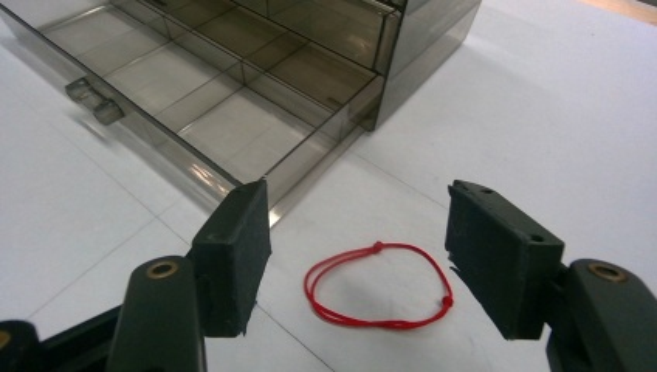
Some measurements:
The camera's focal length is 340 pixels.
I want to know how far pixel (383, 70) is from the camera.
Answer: 163 mm.
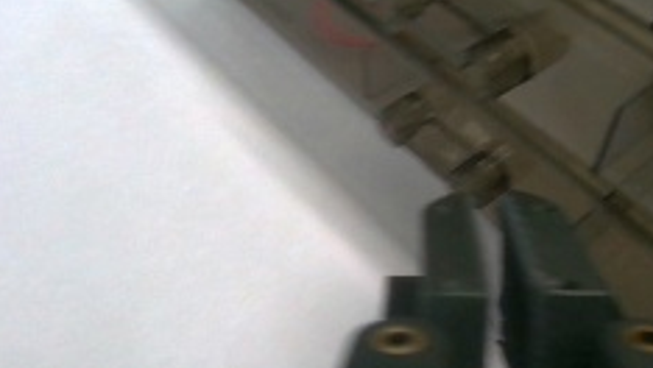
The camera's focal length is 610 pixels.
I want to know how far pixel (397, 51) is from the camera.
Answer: 144 mm.
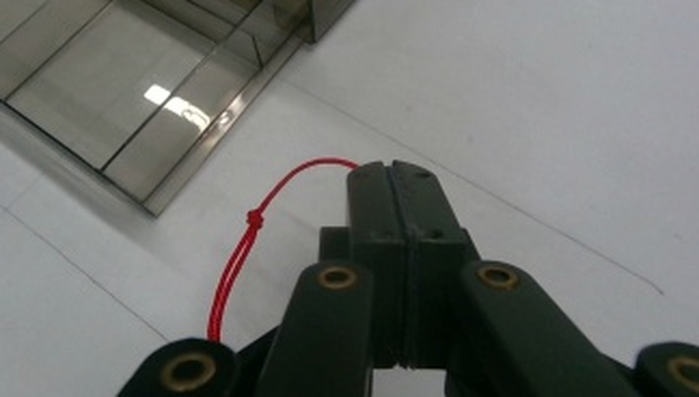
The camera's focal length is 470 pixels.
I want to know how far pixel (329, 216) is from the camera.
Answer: 150 mm.
